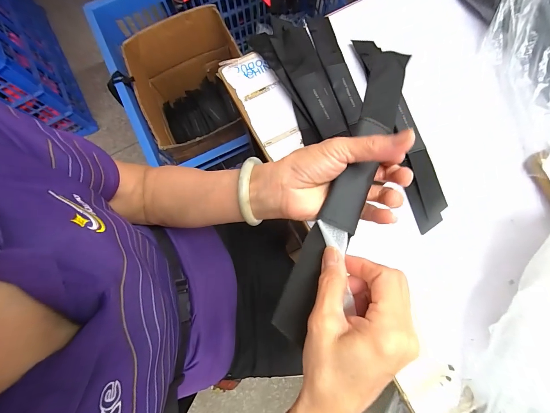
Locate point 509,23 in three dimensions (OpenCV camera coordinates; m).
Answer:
(0.356, -0.278, 0.395)

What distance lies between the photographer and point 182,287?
1.073ft

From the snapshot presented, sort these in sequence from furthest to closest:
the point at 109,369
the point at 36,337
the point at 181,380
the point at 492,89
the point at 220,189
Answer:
1. the point at 492,89
2. the point at 181,380
3. the point at 220,189
4. the point at 109,369
5. the point at 36,337

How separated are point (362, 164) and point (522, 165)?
32.9 cm

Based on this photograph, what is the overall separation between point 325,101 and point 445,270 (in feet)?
0.992

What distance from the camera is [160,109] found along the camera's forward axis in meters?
1.007

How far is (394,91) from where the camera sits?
0.275 m

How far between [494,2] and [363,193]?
0.438 meters

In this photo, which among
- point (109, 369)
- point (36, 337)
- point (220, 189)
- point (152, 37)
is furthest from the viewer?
point (152, 37)

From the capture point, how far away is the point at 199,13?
2.656ft

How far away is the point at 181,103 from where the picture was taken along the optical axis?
101.5 centimetres

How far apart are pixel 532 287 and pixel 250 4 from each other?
3.874 ft

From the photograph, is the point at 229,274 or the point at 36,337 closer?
the point at 36,337

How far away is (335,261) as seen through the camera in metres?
0.205

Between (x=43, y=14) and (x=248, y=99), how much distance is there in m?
1.607

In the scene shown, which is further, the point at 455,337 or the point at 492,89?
the point at 492,89

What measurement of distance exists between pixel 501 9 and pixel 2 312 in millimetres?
654

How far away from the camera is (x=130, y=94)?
0.761 m

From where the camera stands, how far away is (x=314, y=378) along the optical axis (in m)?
0.172

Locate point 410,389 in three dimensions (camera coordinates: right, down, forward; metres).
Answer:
(0.181, 0.245, 0.348)

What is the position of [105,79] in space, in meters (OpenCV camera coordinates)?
(-0.834, -0.623, 1.275)

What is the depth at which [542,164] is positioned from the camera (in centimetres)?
36.7

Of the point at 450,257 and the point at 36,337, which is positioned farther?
the point at 450,257
